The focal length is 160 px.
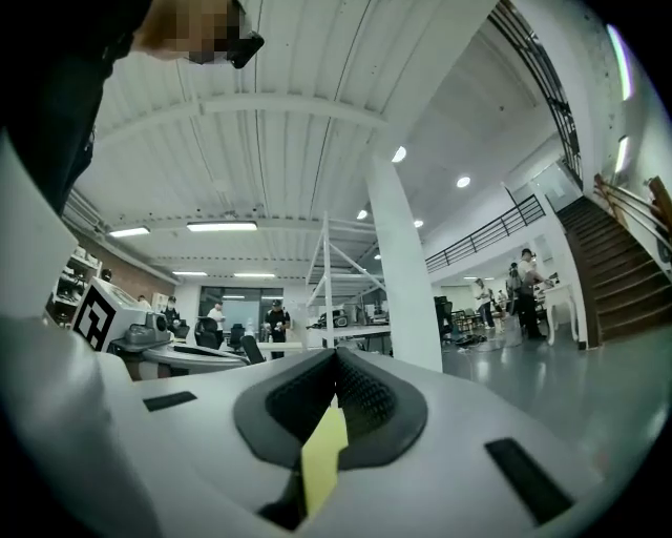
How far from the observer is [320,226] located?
2.917 m

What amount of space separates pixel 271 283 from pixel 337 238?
486.6cm

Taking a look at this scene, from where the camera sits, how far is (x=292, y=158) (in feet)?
5.472

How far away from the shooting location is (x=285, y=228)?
2736mm

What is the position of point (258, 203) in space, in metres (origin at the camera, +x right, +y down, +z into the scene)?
(-1.256, -1.095, 2.343)

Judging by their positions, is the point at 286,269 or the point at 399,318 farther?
the point at 286,269

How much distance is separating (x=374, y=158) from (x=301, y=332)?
5.702 metres

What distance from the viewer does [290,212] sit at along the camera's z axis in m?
2.660

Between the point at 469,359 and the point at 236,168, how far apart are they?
4385 mm

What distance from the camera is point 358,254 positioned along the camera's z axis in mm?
1899

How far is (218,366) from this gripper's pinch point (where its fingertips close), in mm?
103

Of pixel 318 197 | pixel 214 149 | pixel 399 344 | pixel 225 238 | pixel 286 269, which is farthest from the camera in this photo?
pixel 286 269

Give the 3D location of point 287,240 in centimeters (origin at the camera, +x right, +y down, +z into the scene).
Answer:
(-112.9, -70.2, 358.0)

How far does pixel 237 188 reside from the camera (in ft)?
6.495

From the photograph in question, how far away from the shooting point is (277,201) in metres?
2.358

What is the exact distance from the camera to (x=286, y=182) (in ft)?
6.645

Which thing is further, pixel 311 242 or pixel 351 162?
pixel 311 242

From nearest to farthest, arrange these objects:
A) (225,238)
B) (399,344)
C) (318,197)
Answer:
1. (399,344)
2. (318,197)
3. (225,238)

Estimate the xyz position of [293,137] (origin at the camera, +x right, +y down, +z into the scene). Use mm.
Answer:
(-461, -1455, 1411)

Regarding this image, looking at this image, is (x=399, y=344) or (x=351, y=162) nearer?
(x=399, y=344)

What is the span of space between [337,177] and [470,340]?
13.365 feet

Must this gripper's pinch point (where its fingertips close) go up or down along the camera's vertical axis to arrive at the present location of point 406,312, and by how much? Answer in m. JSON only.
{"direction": "down", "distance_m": 0.219}

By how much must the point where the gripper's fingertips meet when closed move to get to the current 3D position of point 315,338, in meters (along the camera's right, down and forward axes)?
(-0.714, 2.398, 5.296)

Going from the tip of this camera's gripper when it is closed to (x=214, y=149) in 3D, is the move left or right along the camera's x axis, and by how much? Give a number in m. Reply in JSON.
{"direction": "left", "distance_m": 1.415}

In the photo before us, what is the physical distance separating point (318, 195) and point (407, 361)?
2383mm

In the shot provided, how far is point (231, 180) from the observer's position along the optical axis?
1.814 metres

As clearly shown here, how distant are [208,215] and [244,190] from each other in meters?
1.057
